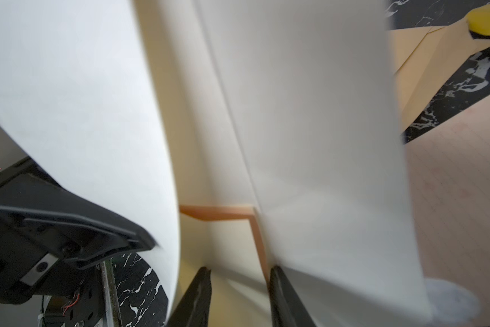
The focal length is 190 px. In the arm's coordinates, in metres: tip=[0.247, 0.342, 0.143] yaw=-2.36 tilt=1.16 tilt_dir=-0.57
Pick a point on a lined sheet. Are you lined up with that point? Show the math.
Lined sheet: at (464, 158)
Going straight down, the gripper lands at: (299, 299)
Error right in the picture ≈ 0.174 m
Error up in the picture ≈ 0.100 m
Picture right, in the arm's axes = (cos(yaw), sin(yaw)) = (cos(-2.36), sin(-2.36)) = (-0.710, -0.704)
Picture up, in the arm's axes = (-sin(yaw), cos(yaw)) = (0.704, -0.710)
Move = error right * picture right + error up * picture up = 0.174 * (-0.710, -0.704) + 0.100 * (0.704, -0.710) = (-0.053, -0.193) m
Goal = tip + move = (0.247, 0.342) + (-0.053, -0.193) = (0.194, 0.149) m
Distance to move = sqrt((-0.053)^2 + (-0.193)^2) = 0.200 m
Lined up (within 0.02 m)? 0.200 >= 0.02, so no
